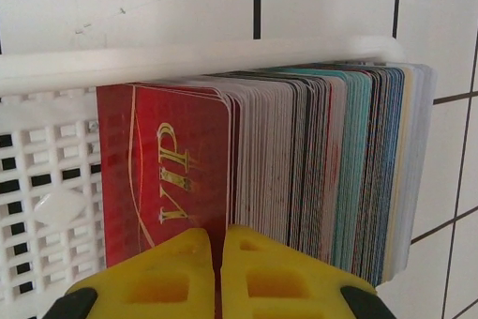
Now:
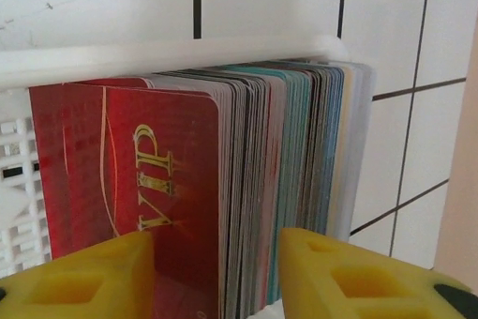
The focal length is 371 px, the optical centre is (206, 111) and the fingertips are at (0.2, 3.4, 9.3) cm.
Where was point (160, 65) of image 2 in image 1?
[220, 65]
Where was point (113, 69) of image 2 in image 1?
[173, 70]
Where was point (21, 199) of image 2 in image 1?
[78, 201]
